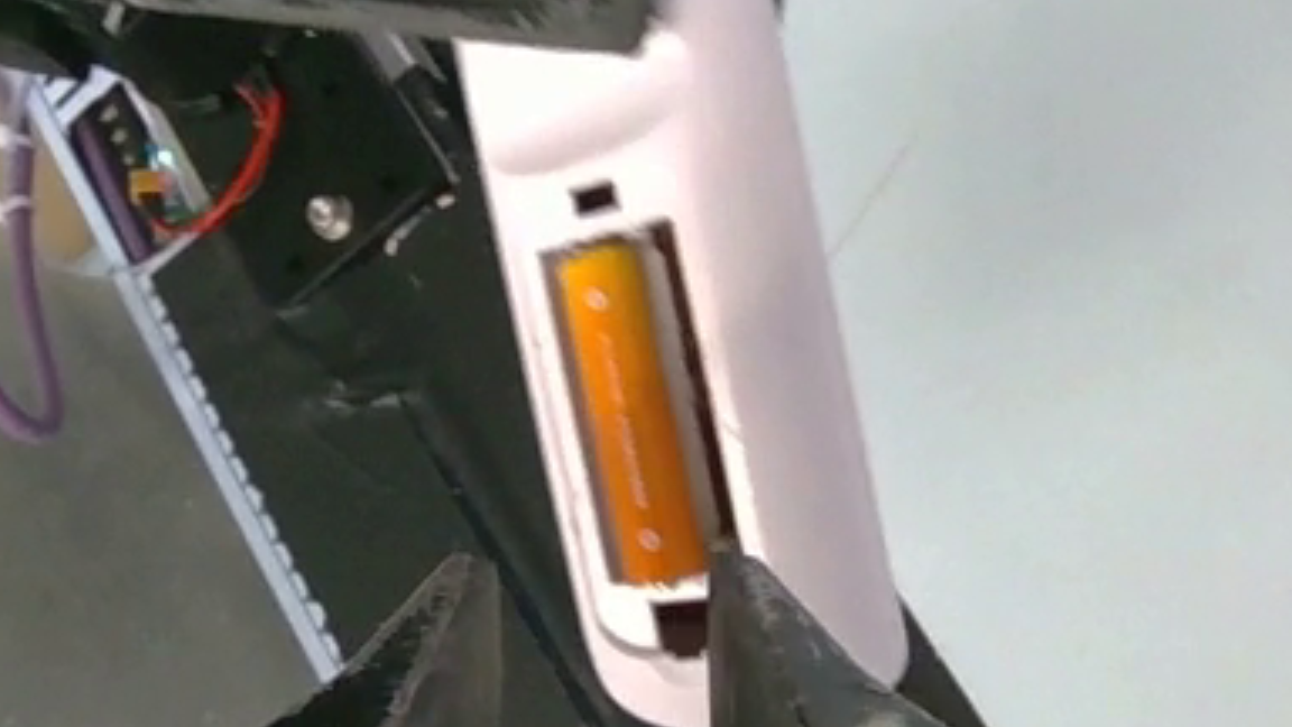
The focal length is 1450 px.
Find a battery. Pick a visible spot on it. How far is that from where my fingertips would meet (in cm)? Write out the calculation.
Where the fingertips would meet: pixel (602, 587), depth ≈ 14.9 cm
Battery: pixel (640, 429), depth ≈ 18.6 cm
Ahead = object depth - fingertip depth = 18.6 - 14.9 = 3.7 cm
Right of the fingertips ≈ 0.5 cm
Down from the fingertips ≈ -1.6 cm
Distance = √(ahead² + right² + down²) = √(3.7² + 0.5² + (-1.6)²) = 4.1 cm
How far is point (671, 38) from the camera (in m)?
0.175
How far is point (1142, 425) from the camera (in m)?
0.358
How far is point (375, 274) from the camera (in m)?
0.447
